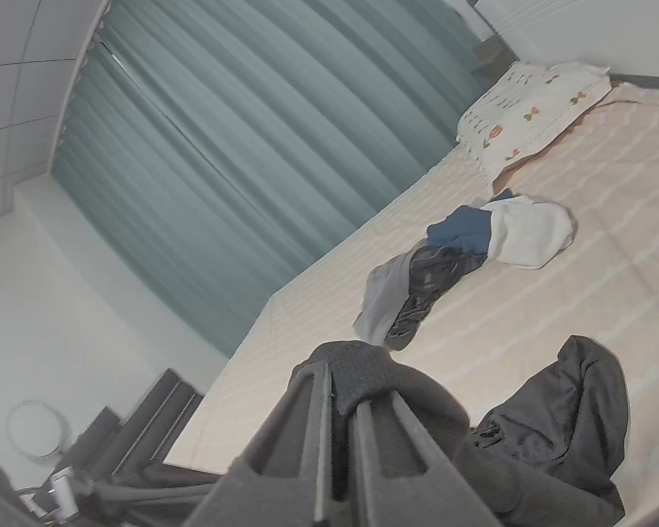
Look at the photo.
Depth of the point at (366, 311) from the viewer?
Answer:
Approximately 24.3 inches
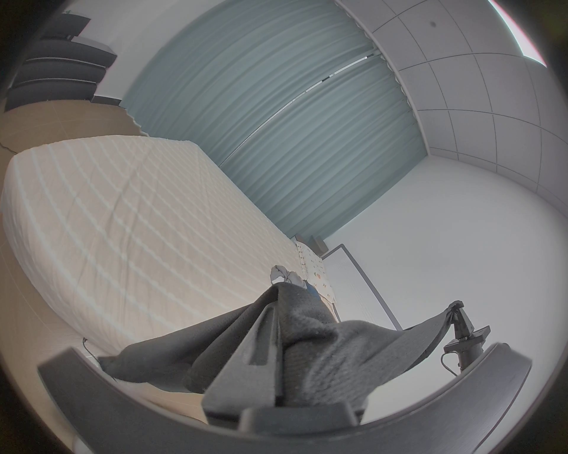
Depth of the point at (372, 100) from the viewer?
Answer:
Approximately 53.9 inches
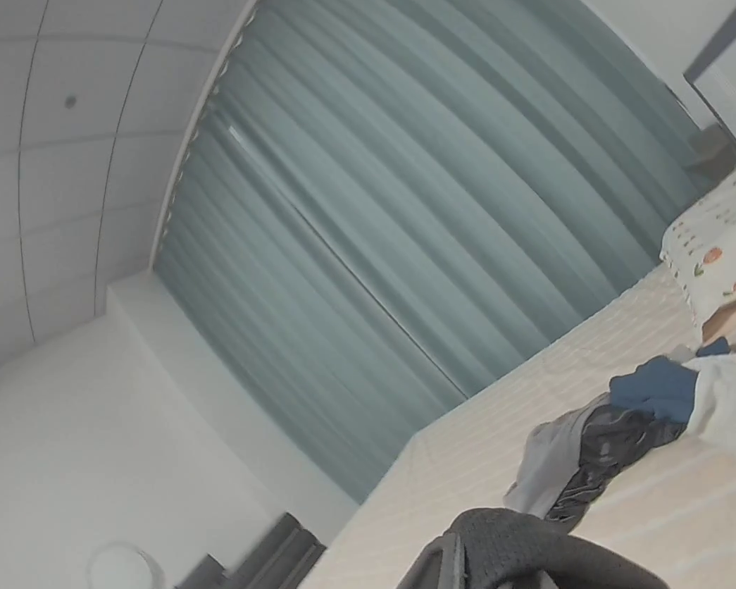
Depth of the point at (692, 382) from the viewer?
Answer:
Approximately 12.9 inches
